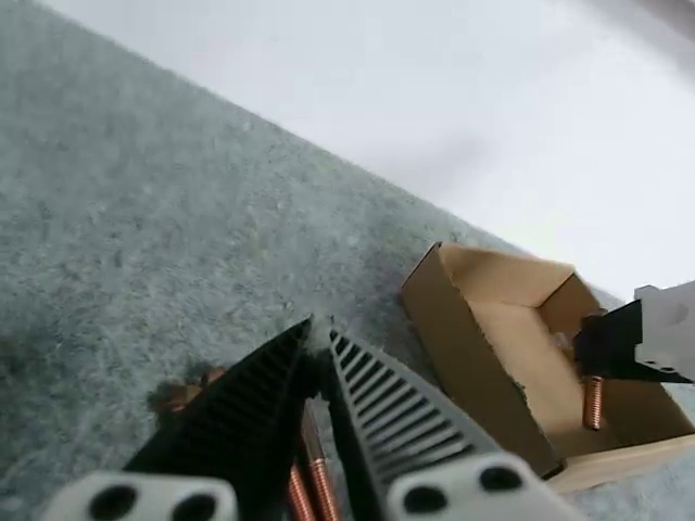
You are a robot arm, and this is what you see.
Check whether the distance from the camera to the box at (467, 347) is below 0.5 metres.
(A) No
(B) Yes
(B)

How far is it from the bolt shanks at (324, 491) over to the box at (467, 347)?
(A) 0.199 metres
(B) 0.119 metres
(B)

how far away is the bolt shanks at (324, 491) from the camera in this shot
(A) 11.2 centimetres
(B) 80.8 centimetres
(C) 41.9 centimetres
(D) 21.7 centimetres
(D)

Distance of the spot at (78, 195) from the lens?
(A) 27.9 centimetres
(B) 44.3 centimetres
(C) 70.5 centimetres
(A)

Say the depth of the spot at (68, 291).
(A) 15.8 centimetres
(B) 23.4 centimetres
(B)

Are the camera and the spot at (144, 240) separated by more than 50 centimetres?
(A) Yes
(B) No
(B)

